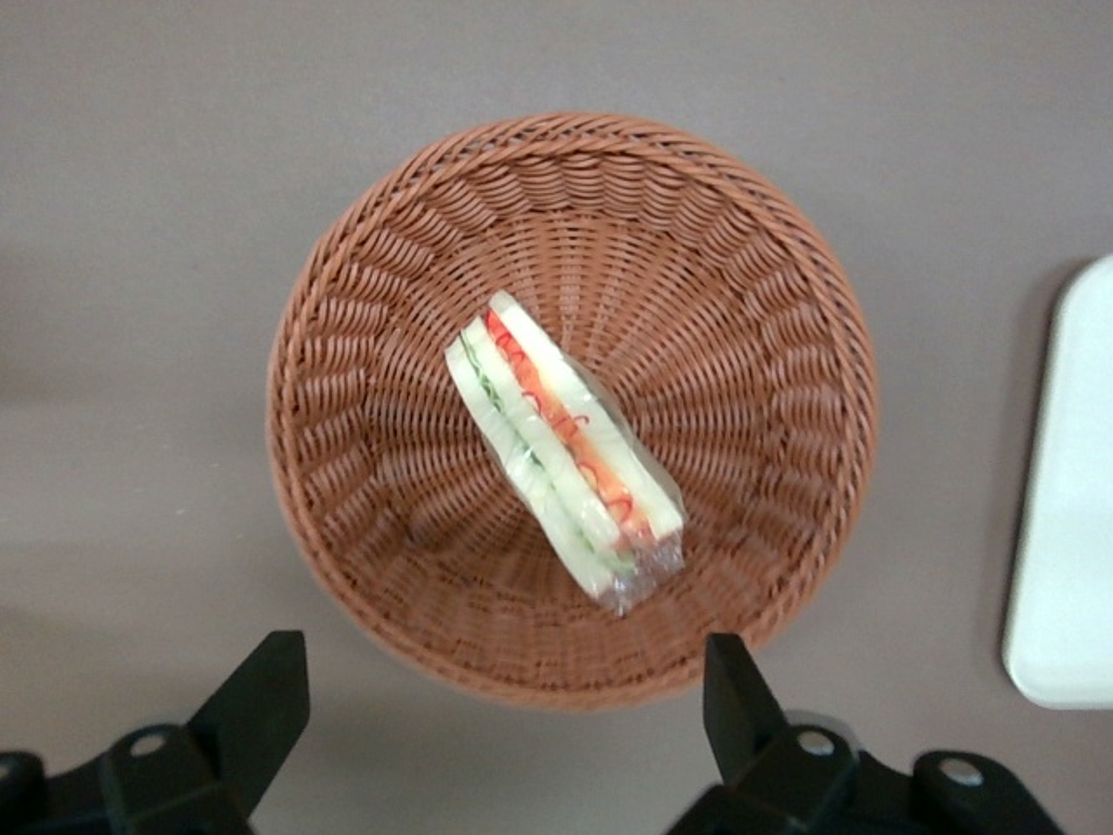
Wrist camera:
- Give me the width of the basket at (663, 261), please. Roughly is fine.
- 29 cm.
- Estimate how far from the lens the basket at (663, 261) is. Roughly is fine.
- 35 cm.
